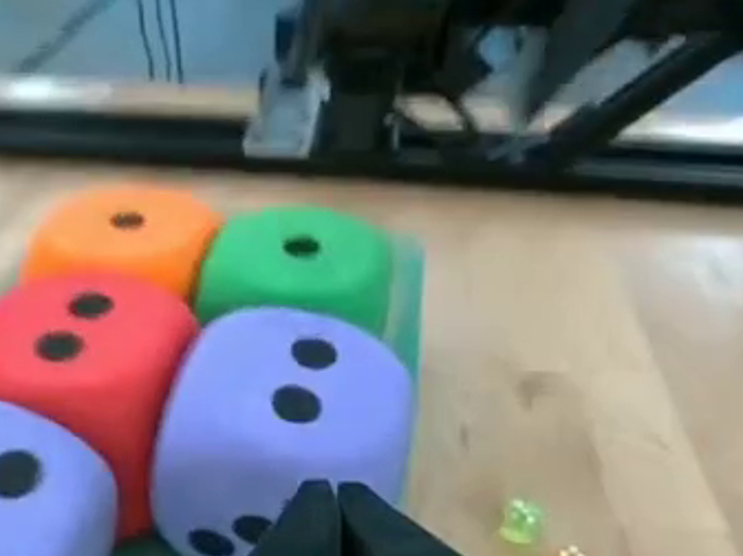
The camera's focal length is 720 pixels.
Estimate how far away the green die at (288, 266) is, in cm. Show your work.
True size ≈ 7.9 cm
Endpoints: (207, 260), (389, 274)
Size in pixels = sqrt((389 - 207)^2 + (274 - 260)^2) = 183 px
Depth = focal length * true size / size in pixels = 720 * 7.9 / 183 = 31.1 cm
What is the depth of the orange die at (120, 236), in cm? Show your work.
True size ≈ 7.6 cm
Endpoints: (41, 226), (205, 247)
Size in pixels = sqrt((205 - 41)^2 + (247 - 226)^2) = 165 px
Depth = focal length * true size / size in pixels = 720 * 7.6 / 165 = 33.2 cm
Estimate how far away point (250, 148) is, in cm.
53.9
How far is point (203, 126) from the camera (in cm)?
57.6
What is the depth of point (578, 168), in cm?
51.6
